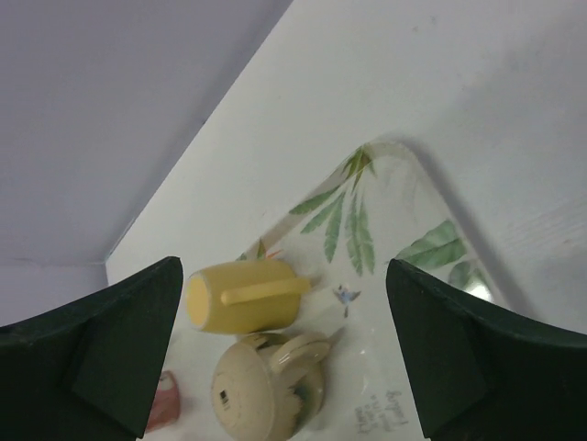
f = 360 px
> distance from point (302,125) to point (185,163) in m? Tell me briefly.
That's roughly 0.274 meters.
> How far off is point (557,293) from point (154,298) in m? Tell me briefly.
approx 0.246 meters
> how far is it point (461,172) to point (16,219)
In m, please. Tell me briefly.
About 0.743 meters, straight-line.
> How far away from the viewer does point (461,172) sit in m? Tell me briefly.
Point (461,172) sits about 0.280 meters away.
